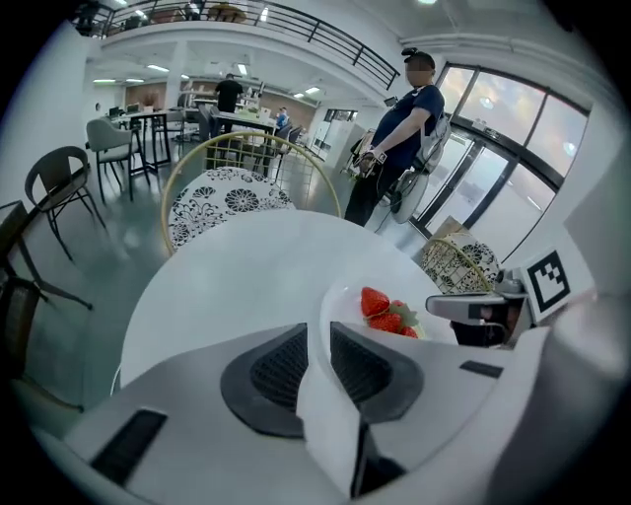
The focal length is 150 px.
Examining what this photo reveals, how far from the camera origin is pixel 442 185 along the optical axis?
8.216ft

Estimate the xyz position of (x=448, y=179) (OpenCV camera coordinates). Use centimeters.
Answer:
(277.1, -153.1, 236.8)

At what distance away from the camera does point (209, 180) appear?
1.194ft

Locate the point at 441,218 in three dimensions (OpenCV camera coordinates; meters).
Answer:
(2.632, -0.696, 2.594)

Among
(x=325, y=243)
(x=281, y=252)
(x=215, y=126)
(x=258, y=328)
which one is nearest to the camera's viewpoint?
(x=258, y=328)

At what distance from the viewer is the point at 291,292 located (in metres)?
0.170

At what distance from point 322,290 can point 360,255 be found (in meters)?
0.120

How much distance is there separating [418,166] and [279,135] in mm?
1255

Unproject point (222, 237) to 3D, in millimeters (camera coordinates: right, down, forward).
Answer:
(-128, -19, 181)

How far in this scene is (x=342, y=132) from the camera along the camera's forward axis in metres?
4.304

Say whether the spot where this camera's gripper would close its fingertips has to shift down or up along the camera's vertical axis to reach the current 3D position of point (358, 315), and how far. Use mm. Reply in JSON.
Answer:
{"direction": "down", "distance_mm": 32}

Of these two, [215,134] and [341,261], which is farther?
[215,134]

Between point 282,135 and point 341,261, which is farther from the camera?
point 282,135

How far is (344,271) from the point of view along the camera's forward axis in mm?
230

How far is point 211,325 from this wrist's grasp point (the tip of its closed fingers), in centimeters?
10.5

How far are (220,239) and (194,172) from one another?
2178 millimetres

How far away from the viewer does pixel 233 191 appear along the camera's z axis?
41.2 centimetres

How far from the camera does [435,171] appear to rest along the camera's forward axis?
101.86 inches

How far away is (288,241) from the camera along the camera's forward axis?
0.751 ft

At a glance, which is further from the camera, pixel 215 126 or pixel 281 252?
pixel 215 126

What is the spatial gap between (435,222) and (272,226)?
144.30 inches

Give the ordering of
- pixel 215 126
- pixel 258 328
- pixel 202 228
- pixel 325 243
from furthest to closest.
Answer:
1. pixel 215 126
2. pixel 202 228
3. pixel 325 243
4. pixel 258 328

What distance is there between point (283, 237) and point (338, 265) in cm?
9.8

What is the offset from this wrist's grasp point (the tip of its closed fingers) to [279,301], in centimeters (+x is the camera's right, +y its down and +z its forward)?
(-4.9, 0.2, 4.7)

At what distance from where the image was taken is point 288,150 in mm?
1682

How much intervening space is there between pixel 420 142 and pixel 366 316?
3.434 feet

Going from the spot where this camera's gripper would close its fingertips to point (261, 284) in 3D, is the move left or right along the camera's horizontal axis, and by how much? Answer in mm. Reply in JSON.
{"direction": "left", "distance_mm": 71}
